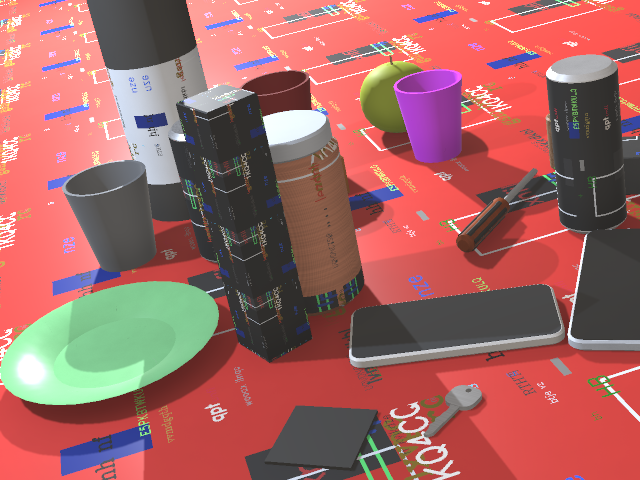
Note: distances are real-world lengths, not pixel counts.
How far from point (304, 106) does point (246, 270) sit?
14.34 inches

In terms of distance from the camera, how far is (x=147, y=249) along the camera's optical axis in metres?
0.929

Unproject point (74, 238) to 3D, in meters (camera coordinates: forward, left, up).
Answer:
(1.013, 0.240, 0.001)

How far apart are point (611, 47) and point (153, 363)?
721 millimetres

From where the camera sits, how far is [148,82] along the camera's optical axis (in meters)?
0.939

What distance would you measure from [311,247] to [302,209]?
0.031 metres

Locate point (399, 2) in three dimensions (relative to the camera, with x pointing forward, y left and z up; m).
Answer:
(1.587, -0.122, 0.364)

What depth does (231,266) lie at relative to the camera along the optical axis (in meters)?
0.728

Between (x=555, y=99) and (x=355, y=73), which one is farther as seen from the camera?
(x=355, y=73)

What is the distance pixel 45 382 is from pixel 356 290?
9.52 inches

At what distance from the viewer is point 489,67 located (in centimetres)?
123.5

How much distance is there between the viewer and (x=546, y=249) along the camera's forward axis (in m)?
0.817

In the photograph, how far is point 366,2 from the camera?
162.6 cm

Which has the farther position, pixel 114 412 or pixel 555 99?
pixel 555 99

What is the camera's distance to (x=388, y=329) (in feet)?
2.427

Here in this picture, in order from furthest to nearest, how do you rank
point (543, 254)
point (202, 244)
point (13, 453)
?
point (202, 244) > point (543, 254) > point (13, 453)

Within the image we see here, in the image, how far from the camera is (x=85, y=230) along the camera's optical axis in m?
0.912
